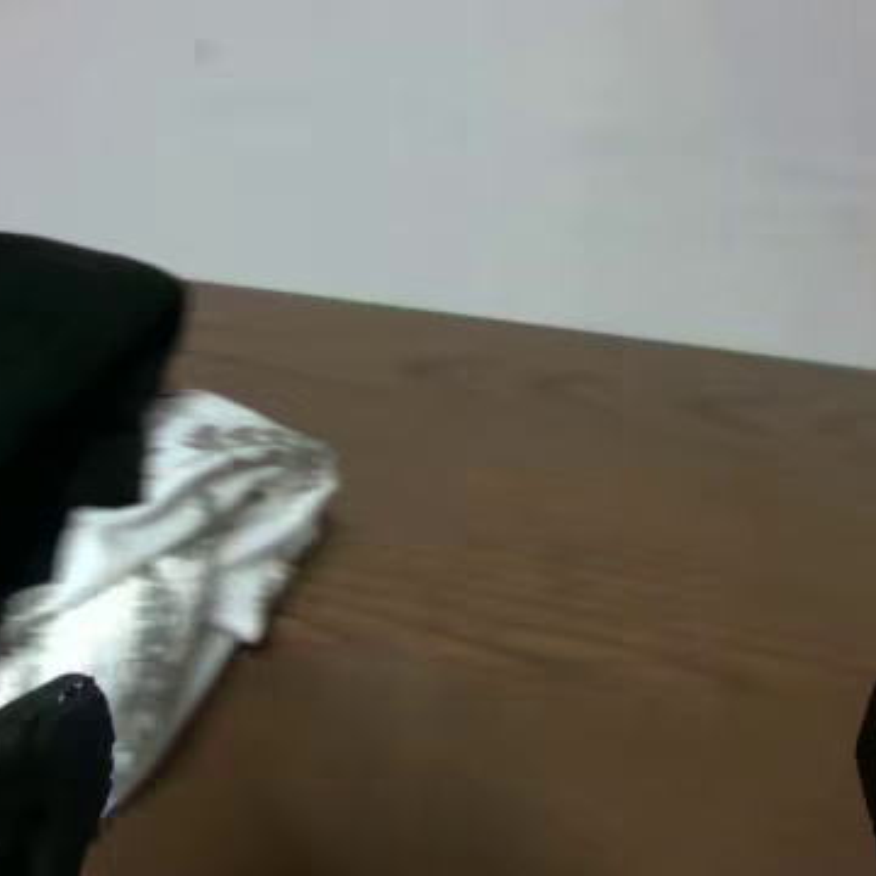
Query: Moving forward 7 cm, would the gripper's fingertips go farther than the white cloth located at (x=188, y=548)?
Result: No.
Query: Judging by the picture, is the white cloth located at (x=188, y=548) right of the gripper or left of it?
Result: Left.
